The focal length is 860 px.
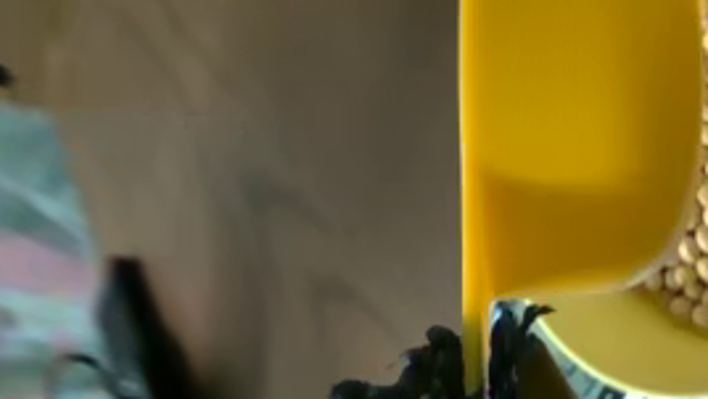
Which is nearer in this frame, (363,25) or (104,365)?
(363,25)

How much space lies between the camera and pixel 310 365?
1.629 ft

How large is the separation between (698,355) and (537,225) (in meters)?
0.138

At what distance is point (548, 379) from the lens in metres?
0.082

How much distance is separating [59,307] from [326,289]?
2.729 feet

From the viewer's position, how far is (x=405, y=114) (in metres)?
0.426

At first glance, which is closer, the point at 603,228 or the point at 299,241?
the point at 603,228

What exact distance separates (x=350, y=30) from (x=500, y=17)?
38.0 centimetres

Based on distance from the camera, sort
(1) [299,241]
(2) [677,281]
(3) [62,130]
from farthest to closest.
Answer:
1. (3) [62,130]
2. (1) [299,241]
3. (2) [677,281]

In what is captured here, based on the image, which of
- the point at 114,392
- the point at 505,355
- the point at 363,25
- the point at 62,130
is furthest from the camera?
the point at 62,130

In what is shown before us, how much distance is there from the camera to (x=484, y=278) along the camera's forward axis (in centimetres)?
9.7

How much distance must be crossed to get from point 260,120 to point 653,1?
18.47 inches

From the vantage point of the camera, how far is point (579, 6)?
97 mm

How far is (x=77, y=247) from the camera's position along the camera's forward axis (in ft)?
3.848

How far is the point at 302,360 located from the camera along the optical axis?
50.5 cm

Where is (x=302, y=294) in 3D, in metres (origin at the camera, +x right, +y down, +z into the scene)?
(-0.028, 0.053, 0.506)

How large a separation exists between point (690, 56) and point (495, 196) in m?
0.030

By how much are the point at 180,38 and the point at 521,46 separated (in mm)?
602

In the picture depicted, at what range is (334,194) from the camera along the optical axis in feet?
1.579

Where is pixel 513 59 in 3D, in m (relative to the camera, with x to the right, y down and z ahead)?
(0.018, -0.016, 0.096)

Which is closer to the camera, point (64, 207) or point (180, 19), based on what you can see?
point (180, 19)

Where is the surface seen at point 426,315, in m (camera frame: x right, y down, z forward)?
(0.035, 0.054, 0.411)

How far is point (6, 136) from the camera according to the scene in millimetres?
1041
